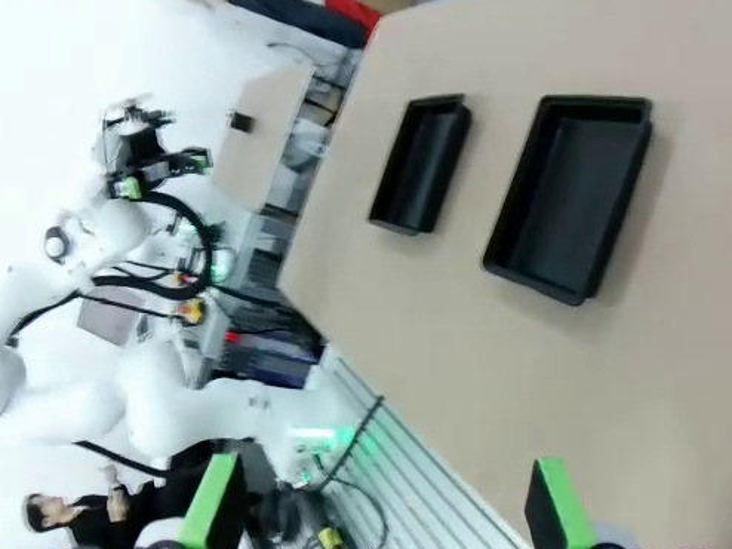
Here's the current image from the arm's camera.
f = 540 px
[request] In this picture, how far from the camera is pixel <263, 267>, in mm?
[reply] About 2337 mm from the camera.
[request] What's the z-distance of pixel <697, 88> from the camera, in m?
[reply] It's about 0.376 m away.
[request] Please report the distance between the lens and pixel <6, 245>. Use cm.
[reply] Pixel <6, 245> sits about 281.6 cm away.
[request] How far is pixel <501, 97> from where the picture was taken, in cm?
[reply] That's 60.8 cm.
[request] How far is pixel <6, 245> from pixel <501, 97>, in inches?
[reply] About 129.2 in apart.
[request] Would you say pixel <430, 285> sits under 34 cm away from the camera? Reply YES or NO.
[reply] NO
